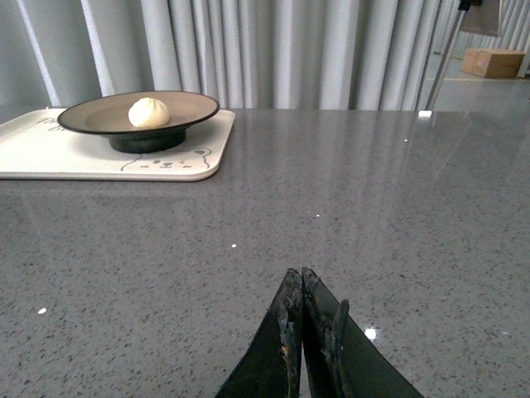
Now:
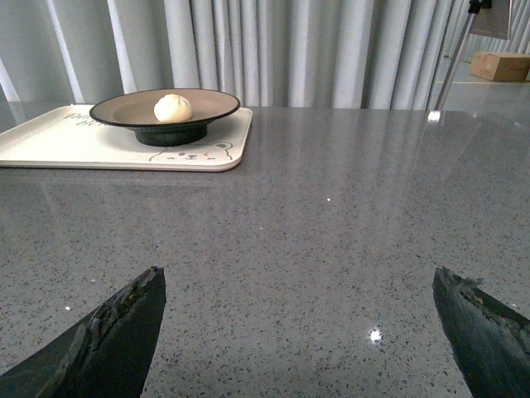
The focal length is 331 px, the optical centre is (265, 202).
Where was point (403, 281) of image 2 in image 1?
[385, 306]
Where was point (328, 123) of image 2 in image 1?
[314, 125]
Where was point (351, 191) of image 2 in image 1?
[333, 202]
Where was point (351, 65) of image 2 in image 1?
[337, 65]
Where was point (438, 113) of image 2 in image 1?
[429, 112]
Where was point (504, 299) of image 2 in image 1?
[495, 326]
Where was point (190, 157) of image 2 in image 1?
[164, 165]
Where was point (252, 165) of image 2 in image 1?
[230, 173]
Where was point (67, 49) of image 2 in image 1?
[40, 50]
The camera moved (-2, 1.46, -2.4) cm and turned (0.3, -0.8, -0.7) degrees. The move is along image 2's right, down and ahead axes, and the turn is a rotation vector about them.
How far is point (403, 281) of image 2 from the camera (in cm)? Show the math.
Match in image 1: (385, 306)
Lens distortion: small
Corrected for the turn = (385, 306) rotated by (-0.3, 0.8, 0.7) degrees = (389, 310)
Parallax in y = 310 - 281 = 29 px
Pixels from centre = 310 - 202 = 108 px
Depth = (focal length · move down - pixels from centre · move ahead) / parallax = (331 · 1.46 - 108 · (-2.4)) / 29 = (483.26 - (-259.2)) / 29 = 742.46 / 29 = 25.6 cm
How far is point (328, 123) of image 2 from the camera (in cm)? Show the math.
Match in image 1: (314, 125)
Lens distortion: small
Corrected for the turn = (314, 125) rotated by (-0.3, 0.8, 0.7) degrees = (320, 127)
Parallax in x = 320 - 328 = -8 px, too small to triangulate
Estimated depth ≈ 61.8 cm
